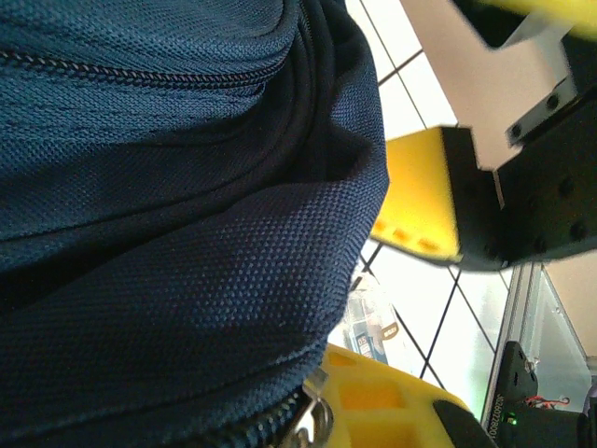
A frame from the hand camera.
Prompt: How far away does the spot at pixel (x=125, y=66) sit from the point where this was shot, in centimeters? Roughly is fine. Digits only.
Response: 8

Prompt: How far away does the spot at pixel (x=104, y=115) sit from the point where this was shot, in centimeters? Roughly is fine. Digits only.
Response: 8

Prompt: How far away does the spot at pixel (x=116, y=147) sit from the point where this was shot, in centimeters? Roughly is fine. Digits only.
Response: 9

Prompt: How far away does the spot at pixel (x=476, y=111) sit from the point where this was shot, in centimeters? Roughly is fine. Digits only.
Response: 48

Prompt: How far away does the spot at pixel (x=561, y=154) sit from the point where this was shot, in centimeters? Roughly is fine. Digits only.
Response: 13

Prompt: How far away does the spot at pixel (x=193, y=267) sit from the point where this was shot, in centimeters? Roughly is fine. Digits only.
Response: 6

